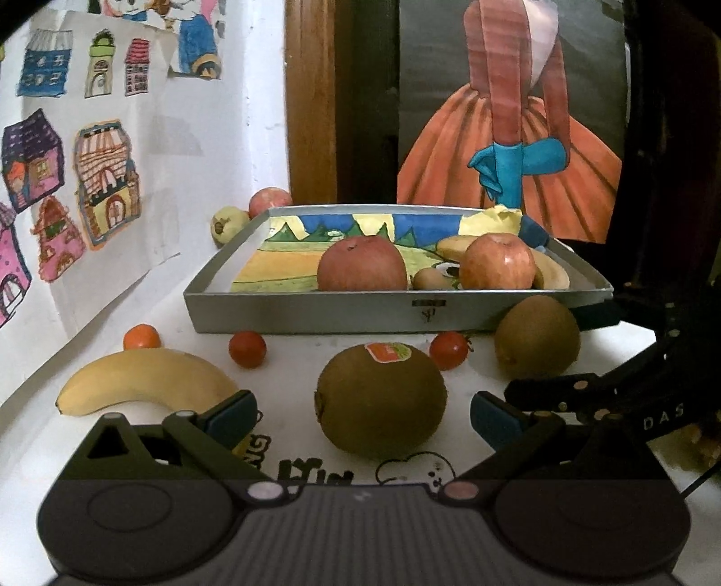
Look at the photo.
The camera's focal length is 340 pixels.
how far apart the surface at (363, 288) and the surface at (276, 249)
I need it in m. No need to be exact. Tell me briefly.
It's about 0.20 m.
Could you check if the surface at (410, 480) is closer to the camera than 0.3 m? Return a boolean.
true
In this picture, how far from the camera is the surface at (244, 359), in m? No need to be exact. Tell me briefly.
0.21 m from the camera.
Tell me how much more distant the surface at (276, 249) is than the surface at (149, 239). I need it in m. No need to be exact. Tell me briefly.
Roughly 0.12 m farther from the camera.
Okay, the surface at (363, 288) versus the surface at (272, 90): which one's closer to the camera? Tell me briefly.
The surface at (363, 288) is the nearer one.
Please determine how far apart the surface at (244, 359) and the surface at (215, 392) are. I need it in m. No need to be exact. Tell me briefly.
roughly 0.05 m
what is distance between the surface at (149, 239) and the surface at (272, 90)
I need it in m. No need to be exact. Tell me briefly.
Approximately 0.33 m.
